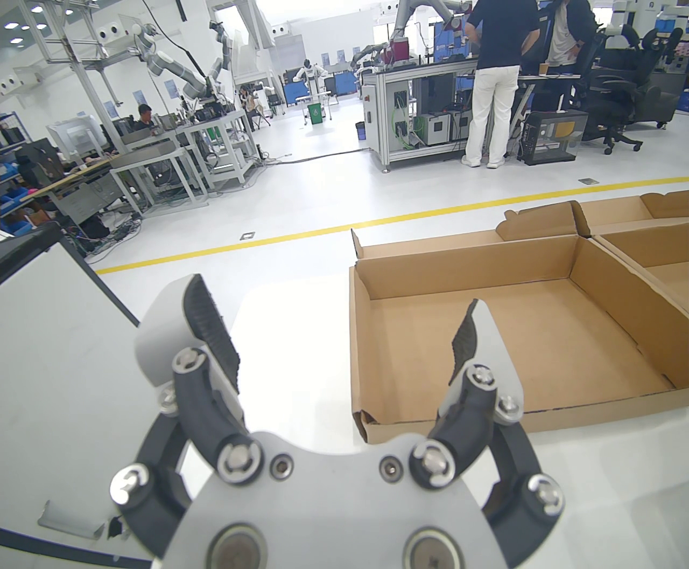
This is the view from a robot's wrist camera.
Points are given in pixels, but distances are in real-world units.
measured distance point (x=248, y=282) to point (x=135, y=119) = 4.2 metres
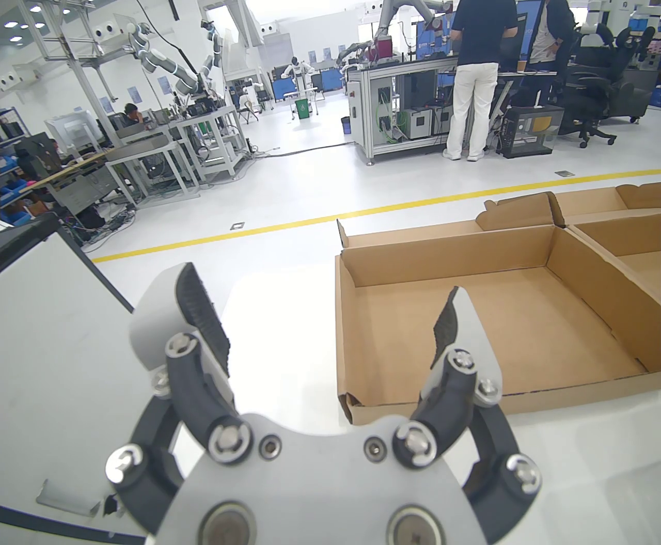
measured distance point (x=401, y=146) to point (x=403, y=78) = 0.7 metres
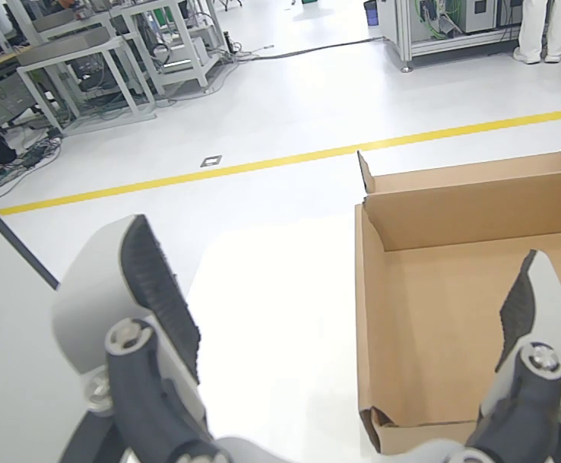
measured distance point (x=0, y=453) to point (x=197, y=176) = 2.0 metres
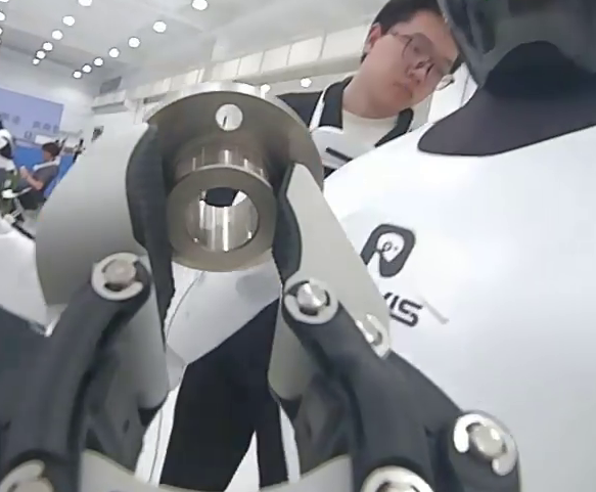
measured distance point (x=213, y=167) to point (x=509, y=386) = 0.2 metres
